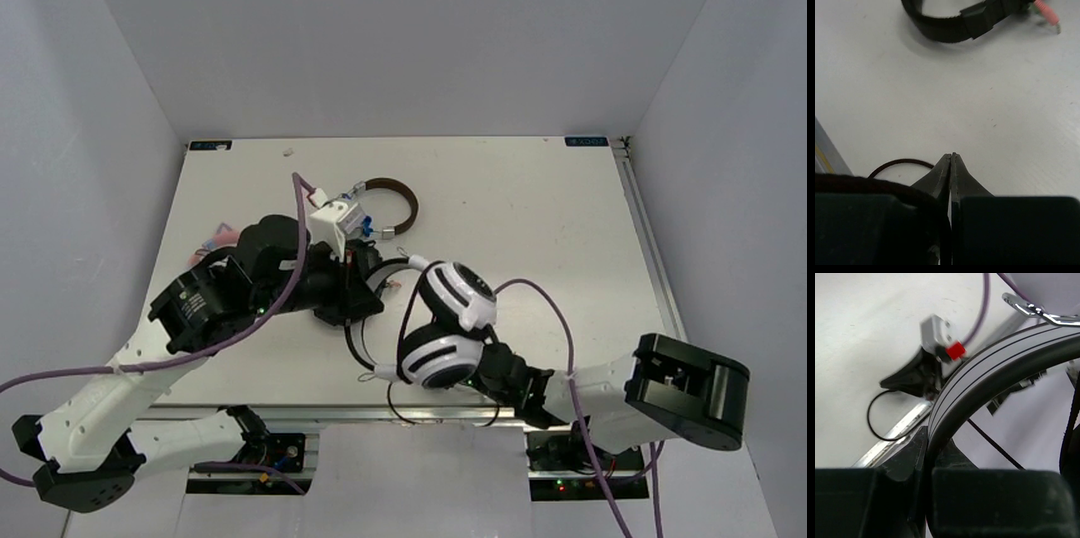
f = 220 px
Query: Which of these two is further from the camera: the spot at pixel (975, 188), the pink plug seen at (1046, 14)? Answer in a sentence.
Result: Looking at the spot at pixel (975, 188) and the pink plug seen at (1046, 14), the one further back is the pink plug seen at (1046, 14).
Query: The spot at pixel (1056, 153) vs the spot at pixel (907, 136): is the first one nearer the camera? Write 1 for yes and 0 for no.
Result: 1
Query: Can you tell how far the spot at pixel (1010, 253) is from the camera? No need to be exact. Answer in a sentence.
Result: The distance between the lens and the spot at pixel (1010, 253) is 27 mm.
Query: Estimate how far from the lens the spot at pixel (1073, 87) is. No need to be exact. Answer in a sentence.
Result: From the viewpoint of this photo, the spot at pixel (1073, 87) is 195 mm away.
